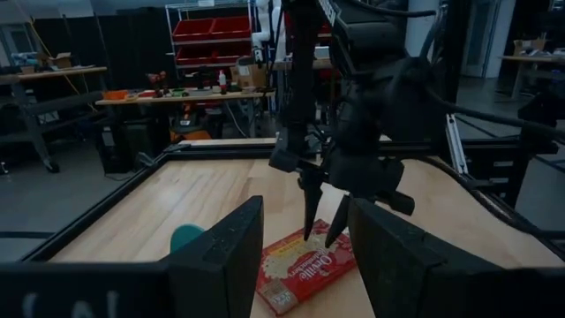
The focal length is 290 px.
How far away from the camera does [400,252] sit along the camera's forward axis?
0.222 ft

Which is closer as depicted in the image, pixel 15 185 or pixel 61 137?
pixel 15 185

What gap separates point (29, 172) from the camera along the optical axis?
306.7 cm

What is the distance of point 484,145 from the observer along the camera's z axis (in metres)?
0.69

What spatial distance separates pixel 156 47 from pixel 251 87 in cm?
169.3

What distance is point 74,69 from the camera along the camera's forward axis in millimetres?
3221

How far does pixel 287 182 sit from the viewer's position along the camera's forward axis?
2.082ft

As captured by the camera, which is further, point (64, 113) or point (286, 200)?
point (64, 113)

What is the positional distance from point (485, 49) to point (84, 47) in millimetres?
6258

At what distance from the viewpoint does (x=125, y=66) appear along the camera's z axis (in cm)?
369.8

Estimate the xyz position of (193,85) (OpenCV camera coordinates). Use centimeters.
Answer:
(-99.4, -83.6, 312.5)

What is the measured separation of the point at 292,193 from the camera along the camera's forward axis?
1.918ft

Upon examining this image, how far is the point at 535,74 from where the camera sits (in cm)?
393.9

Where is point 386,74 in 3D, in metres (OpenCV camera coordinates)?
(0.100, -0.085, 0.278)

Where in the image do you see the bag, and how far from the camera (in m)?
(304, 264), 0.387 m

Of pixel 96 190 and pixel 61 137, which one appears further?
pixel 61 137

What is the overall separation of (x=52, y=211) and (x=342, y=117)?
109.12 inches

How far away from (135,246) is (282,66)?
2345mm
